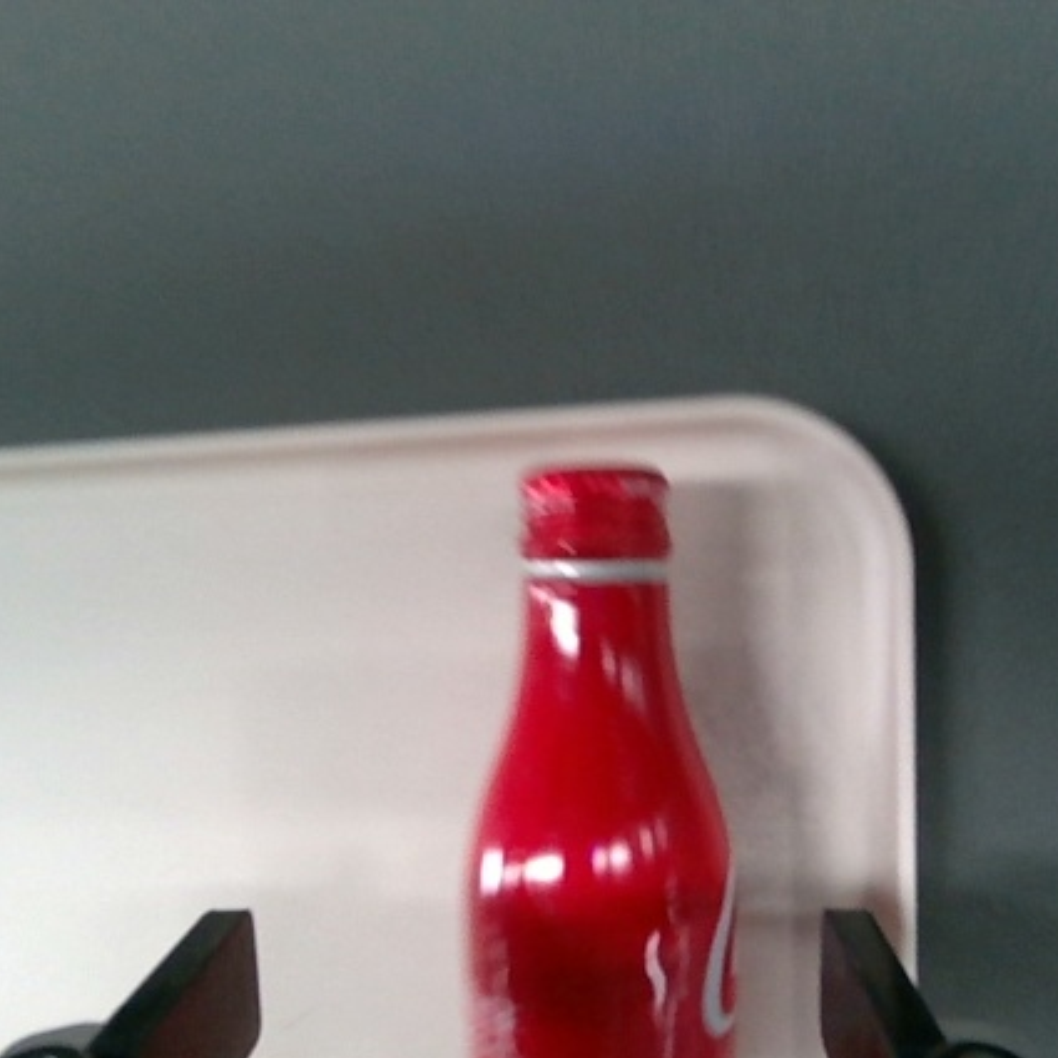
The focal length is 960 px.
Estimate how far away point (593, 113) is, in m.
0.21
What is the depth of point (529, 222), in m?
0.22
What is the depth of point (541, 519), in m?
0.18
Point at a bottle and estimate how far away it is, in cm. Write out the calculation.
Location: (603, 982)
Endpoints: (476, 831), (725, 831)
Size in pixels = 725 - 476 = 249 px
Actual size: about 4.8 cm
Distance from the camera = focal length * actual size / size in pixels = 960 * 4.8 / 249 = 18.5 cm
